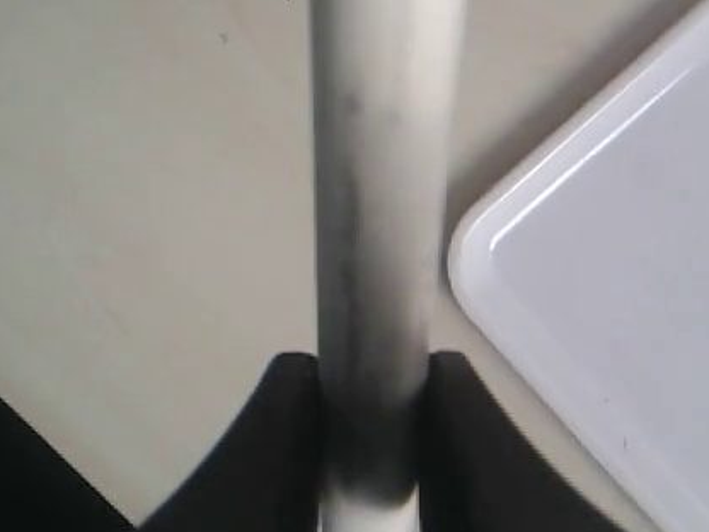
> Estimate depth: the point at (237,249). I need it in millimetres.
Around 359 millimetres.
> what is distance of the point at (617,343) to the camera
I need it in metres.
Depth: 0.340 metres.
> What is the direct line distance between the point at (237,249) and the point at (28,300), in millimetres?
Somewhere around 97 millimetres.
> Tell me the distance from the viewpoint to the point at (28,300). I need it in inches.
That's 14.8 inches.
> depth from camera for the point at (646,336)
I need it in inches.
Roughly 13.3 inches.
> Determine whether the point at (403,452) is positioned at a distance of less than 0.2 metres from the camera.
Yes
